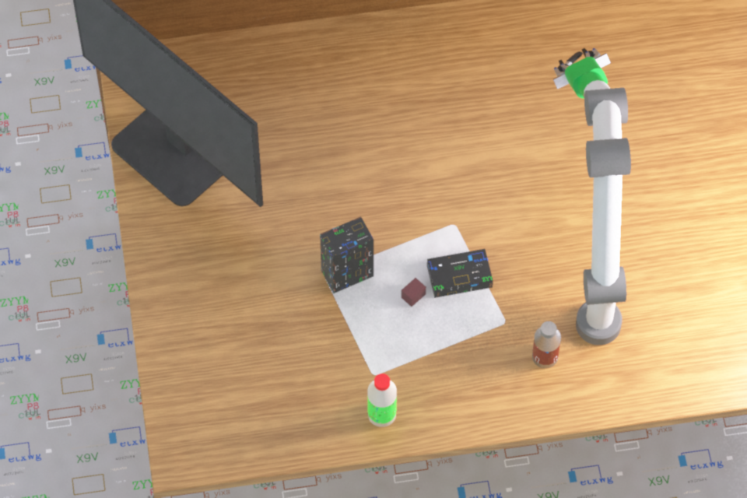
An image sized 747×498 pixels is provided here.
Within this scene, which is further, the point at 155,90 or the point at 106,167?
the point at 106,167

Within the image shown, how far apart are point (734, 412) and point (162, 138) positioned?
1.27 metres

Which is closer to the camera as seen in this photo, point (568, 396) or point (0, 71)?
point (568, 396)

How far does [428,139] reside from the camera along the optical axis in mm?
5467

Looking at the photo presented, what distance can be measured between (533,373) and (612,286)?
0.26 m

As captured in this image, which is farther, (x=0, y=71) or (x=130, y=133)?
(x=0, y=71)

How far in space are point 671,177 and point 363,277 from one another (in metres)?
0.66

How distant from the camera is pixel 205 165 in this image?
5.43 m

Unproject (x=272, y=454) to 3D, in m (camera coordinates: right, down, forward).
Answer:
(-0.191, 0.391, 5.138)

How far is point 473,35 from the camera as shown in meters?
5.59

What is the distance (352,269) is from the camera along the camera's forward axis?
5.25 m

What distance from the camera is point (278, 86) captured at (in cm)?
552.7

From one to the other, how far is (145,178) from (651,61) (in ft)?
3.50

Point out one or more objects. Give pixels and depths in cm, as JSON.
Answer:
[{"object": "monitor", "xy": [176, 113], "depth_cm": 528.3}, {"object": "block", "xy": [413, 292], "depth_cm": 526.5}]

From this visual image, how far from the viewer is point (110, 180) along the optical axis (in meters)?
6.28

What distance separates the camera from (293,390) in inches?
204.81

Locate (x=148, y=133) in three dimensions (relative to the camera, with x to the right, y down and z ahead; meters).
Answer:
(-0.454, -0.233, 5.463)

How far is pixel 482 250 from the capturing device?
5308 millimetres
